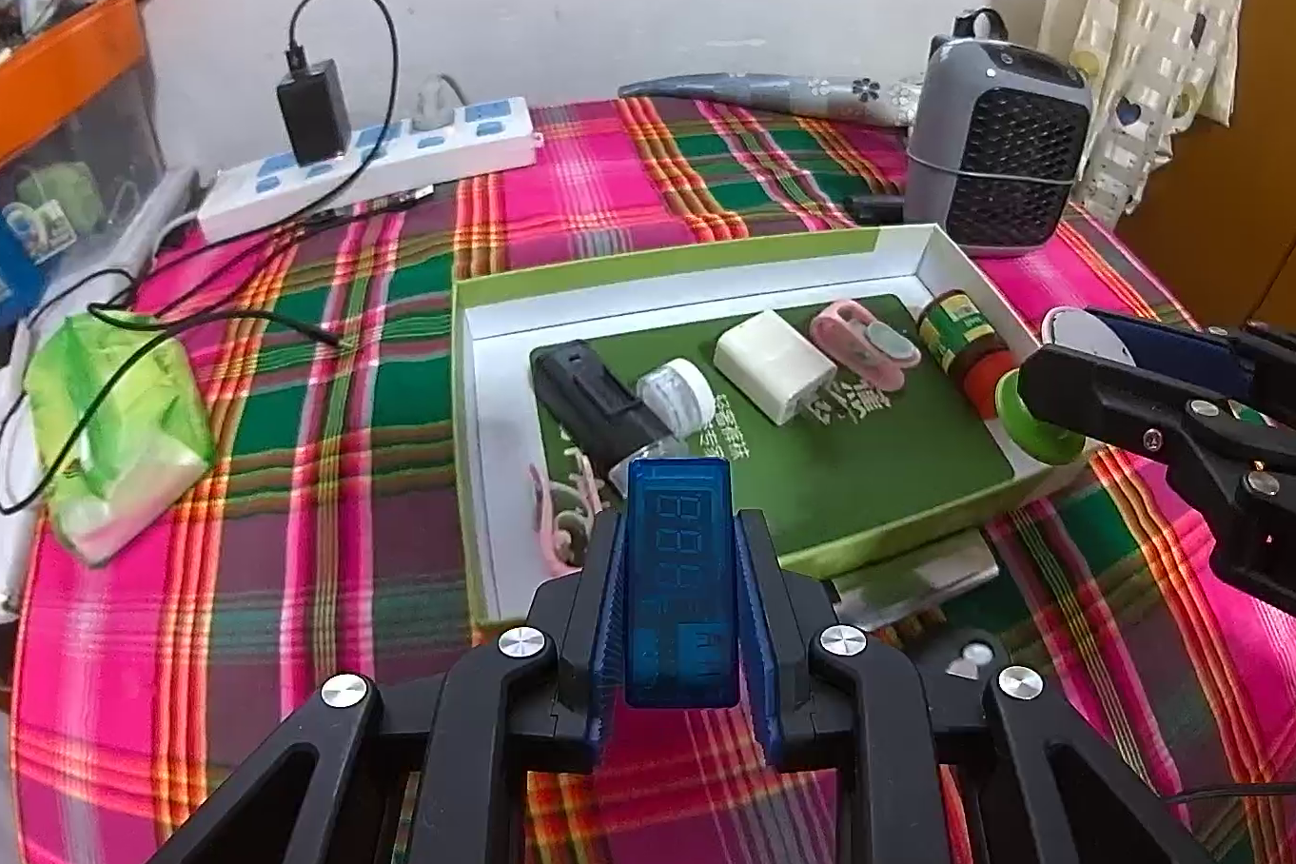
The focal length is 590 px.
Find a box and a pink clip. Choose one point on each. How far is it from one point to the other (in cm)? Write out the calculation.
Box: at (513, 312), depth ≈ 24.8 cm
Pink clip: at (841, 329), depth ≈ 24.3 cm
Offset across the image ≈ 14.2 cm
Depth offset = 24.8 - 24.3 = 0.5 cm
Distance = sqrt(offset across the image^2 + depth offset^2) = sqrt(14.2^2 + 0.5^2) = 14.2 cm
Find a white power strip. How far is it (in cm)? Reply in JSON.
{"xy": [492, 136], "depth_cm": 35.1}
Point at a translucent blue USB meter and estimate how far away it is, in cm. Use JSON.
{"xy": [682, 570], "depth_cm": 10.8}
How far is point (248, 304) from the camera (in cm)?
27.2
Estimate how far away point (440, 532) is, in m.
0.19
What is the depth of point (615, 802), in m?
0.14
